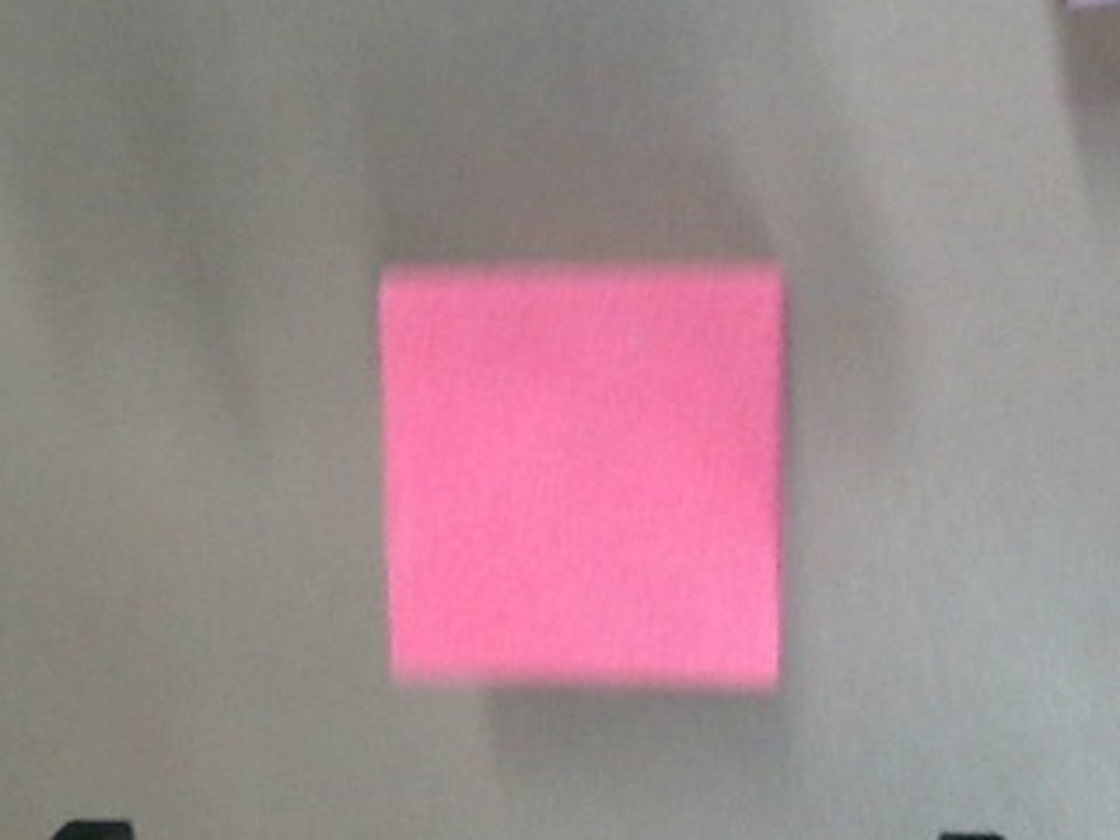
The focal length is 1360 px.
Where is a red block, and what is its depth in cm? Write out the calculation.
Pixel: (582, 477)
Endpoints: (582, 264), (582, 684)
Apparent size = 684 − 264 = 420 px
Physical size ≈ 6.2 cm
Distance = focal length × physical size / apparent size = 1360 × 6.2 / 420 = 20.1 cm
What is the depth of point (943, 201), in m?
0.247
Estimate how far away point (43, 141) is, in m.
0.266
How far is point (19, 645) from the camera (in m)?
0.276
